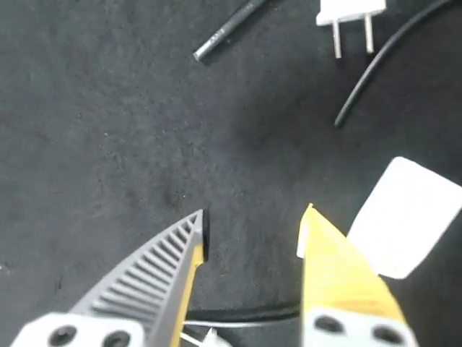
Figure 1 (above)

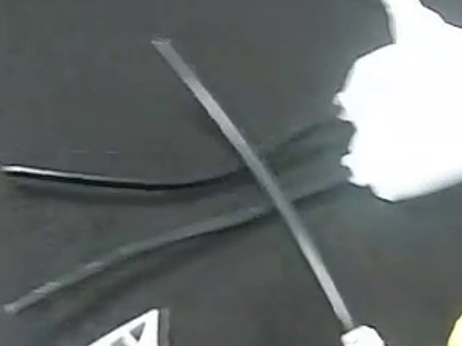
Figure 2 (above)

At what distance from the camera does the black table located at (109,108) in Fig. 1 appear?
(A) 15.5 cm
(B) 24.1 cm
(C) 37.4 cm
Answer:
A
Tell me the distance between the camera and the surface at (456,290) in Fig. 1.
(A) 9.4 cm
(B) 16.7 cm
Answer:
B
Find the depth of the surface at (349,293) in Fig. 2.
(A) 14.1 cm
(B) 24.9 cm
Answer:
B
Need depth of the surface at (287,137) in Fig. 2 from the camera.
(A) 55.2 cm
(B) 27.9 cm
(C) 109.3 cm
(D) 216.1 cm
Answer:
B
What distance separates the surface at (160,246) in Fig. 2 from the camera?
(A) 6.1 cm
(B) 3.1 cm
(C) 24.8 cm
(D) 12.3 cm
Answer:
C
